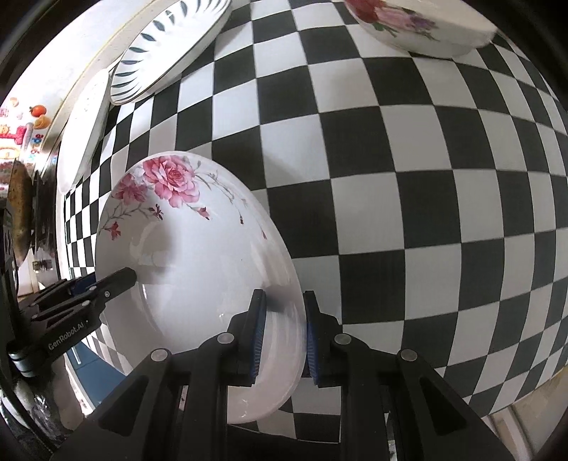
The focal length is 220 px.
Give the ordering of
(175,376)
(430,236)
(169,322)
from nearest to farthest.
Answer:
(175,376)
(430,236)
(169,322)

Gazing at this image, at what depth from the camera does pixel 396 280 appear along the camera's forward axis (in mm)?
117

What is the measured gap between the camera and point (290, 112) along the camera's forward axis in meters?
0.13

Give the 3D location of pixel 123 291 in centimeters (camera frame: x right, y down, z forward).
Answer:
(-14.0, 4.4, 15.1)

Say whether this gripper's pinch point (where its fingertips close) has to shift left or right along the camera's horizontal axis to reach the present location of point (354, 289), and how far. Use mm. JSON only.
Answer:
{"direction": "right", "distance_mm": 41}

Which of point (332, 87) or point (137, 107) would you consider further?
point (137, 107)

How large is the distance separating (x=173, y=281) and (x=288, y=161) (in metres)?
0.12

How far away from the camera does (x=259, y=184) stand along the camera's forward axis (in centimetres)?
13.7

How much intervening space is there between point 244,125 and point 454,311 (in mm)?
192

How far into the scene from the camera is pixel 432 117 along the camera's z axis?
0.10 meters

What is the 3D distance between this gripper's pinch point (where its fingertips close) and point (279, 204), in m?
0.06

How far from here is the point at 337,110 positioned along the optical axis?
120mm

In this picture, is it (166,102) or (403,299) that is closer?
(403,299)

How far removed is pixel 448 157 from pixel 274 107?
12.0cm

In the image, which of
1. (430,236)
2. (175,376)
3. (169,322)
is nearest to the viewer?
(175,376)

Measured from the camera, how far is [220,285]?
0.448 feet

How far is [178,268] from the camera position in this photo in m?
0.15

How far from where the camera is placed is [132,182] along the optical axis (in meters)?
0.13

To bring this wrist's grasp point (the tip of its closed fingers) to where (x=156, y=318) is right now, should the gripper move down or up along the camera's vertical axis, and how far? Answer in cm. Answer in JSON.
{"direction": "down", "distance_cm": 3.1}

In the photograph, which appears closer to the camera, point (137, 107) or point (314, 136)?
point (314, 136)

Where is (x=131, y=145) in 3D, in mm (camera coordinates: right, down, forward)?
(-160, -101, 174)

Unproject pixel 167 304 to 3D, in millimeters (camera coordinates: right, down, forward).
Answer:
(-93, 51, 154)

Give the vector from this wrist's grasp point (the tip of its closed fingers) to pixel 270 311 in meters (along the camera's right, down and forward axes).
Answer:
(-0.008, 0.003, -0.010)

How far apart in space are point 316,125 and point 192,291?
0.14 metres

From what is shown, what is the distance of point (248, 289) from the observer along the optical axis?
0.421 ft

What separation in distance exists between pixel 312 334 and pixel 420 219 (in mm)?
90

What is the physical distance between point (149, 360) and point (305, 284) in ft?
0.32
